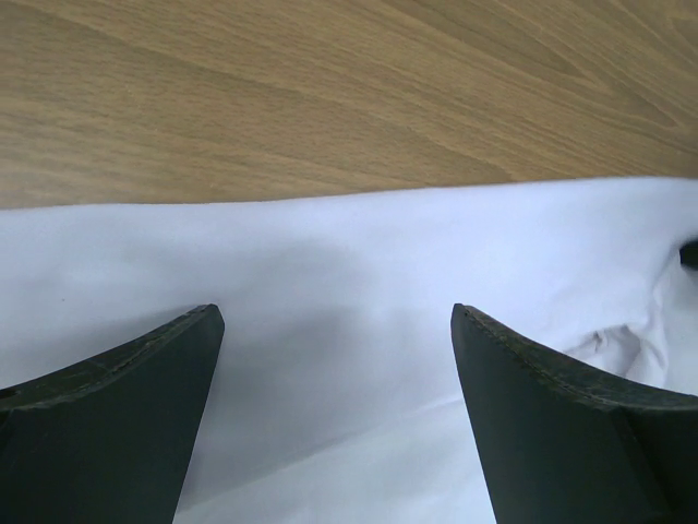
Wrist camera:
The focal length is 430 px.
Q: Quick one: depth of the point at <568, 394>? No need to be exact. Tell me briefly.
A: 0.07 metres.
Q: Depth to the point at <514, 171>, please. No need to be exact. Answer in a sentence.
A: It's about 0.22 metres away.
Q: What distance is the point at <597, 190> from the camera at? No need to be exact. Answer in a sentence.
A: I'd say 0.25 metres.
